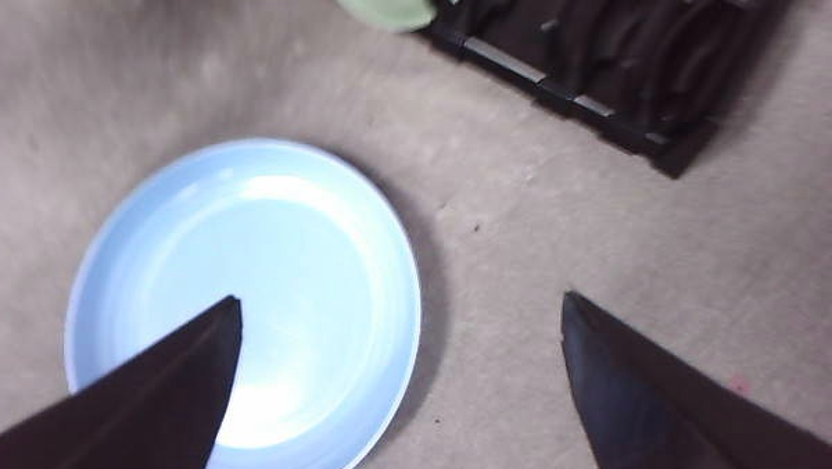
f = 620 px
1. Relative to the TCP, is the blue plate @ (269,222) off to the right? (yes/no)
No.
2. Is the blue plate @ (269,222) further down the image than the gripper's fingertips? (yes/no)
No.
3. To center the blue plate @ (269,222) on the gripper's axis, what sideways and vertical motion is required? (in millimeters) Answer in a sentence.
The sideways and vertical offset from the gripper's axis to the blue plate @ (269,222) is 78 millimeters to the left and 96 millimeters down.
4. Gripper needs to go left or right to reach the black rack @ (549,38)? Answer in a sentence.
Compared with the jaws, the black rack @ (549,38) is off to the right.
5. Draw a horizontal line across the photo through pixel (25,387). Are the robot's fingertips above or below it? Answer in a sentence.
In the photo, the robot's fingertips are above pixel (25,387).
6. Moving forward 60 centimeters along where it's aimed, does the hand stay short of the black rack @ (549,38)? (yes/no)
No.
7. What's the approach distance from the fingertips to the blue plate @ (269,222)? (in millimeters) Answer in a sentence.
In the pointing direction, the distance still to close between the jaws and the blue plate @ (269,222) is 234 millimeters.
